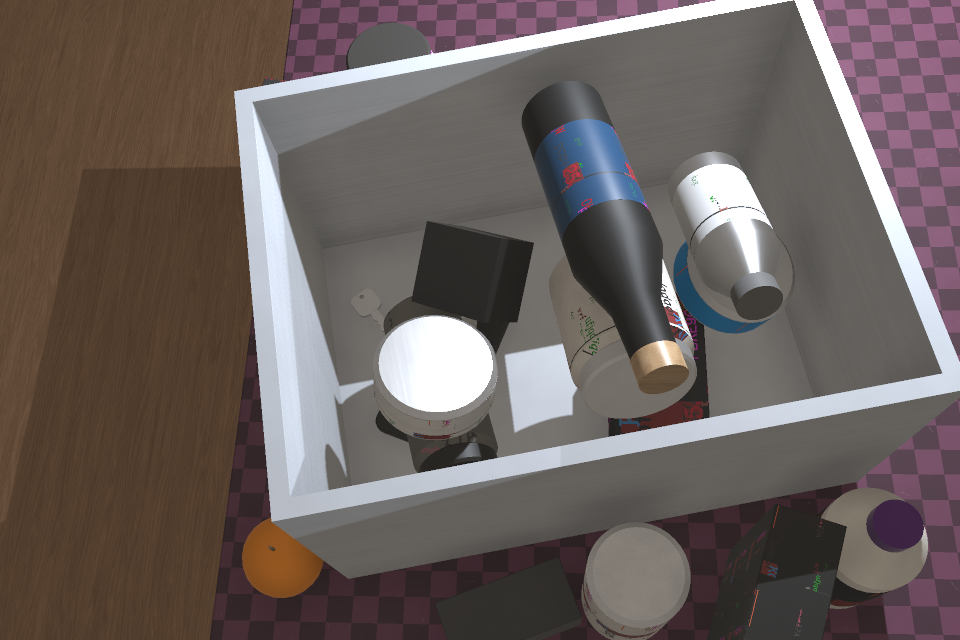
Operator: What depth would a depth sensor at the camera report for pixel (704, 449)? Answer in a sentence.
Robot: That's 56.0 cm.
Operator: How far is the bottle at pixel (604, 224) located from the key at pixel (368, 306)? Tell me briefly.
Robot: About 29.6 cm, straight-line.
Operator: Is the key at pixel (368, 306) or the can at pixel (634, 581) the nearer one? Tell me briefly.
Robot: The can.
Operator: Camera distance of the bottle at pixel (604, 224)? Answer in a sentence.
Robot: That's 58.6 cm.
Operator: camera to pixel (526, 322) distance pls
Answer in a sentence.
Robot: It's roughly 81.0 cm from the lens.
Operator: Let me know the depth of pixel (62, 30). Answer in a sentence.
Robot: It's about 188.2 cm away.
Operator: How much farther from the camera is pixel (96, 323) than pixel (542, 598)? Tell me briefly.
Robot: Close to 94.9 cm.
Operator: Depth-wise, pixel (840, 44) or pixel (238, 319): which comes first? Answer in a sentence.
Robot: I'd say pixel (840, 44).
